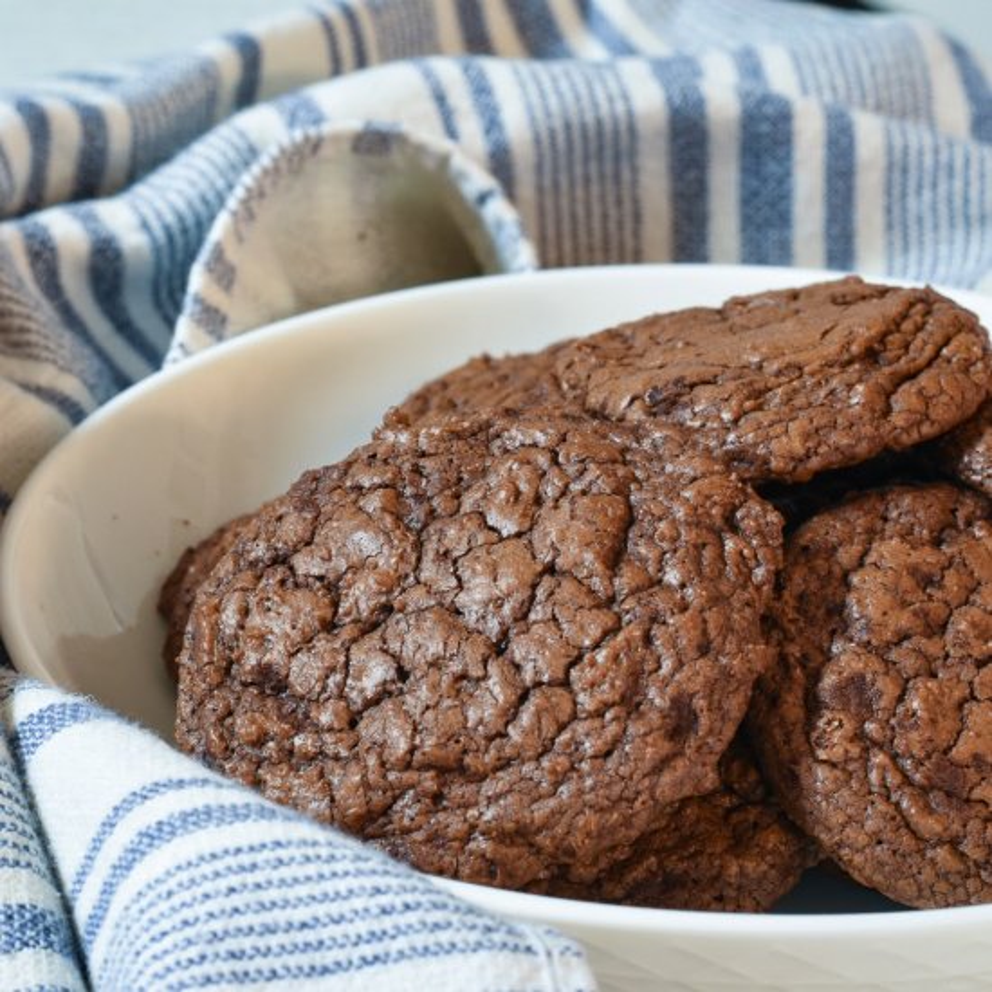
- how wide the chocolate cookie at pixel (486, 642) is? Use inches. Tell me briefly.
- The chocolate cookie at pixel (486, 642): about 3.0 inches.
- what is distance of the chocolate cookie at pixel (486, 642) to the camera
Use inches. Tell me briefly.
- Roughly 11.3 inches from the viewpoint.
